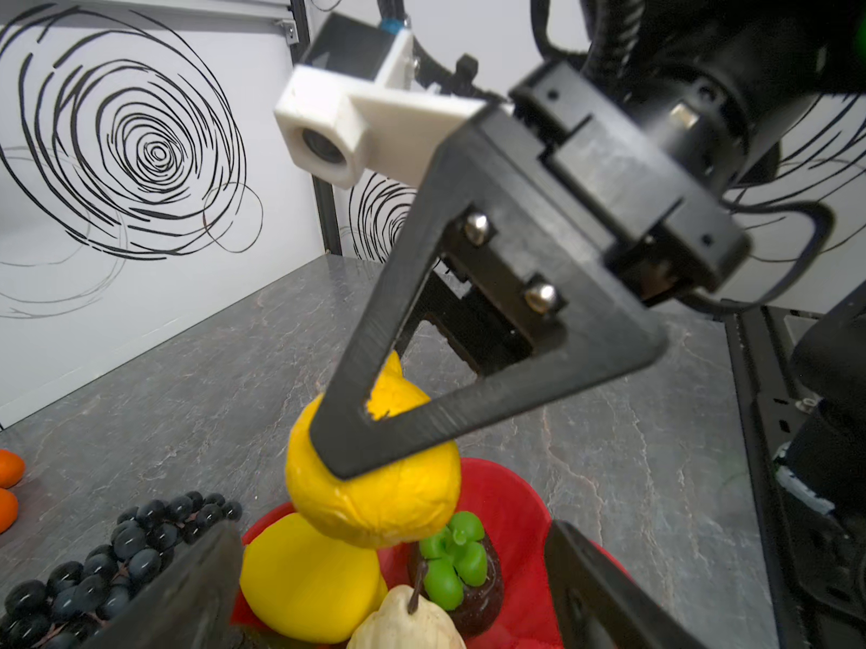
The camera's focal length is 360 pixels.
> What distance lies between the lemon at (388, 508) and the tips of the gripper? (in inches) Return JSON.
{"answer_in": 0.3}
